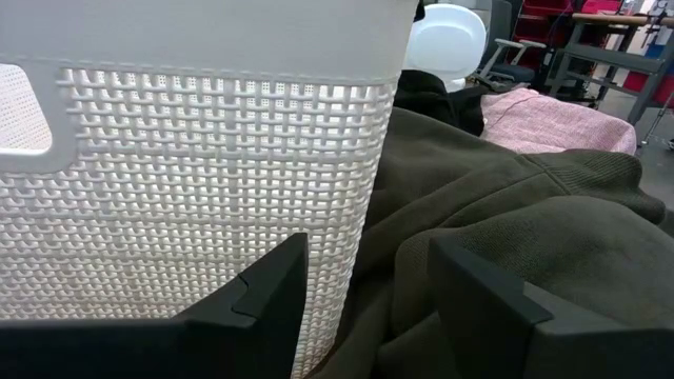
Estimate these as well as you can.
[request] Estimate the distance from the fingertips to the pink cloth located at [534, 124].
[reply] 39.1 centimetres
